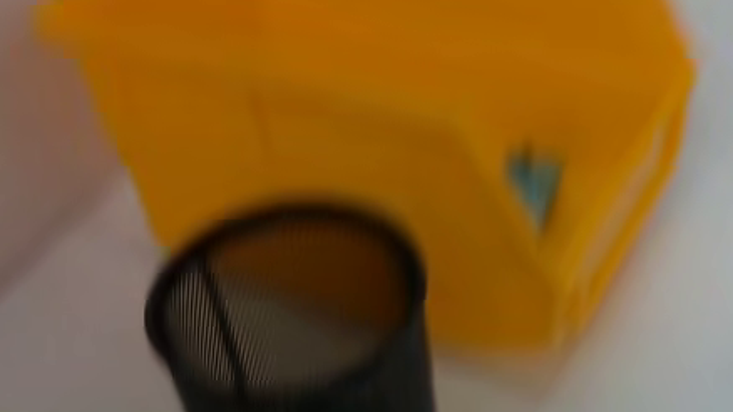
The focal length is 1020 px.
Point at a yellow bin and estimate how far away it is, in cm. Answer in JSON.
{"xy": [492, 97], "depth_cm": 46.3}
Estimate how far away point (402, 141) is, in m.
0.335
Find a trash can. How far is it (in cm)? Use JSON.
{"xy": [288, 329], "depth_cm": 36.1}
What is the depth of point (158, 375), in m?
0.424
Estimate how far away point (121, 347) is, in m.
0.437
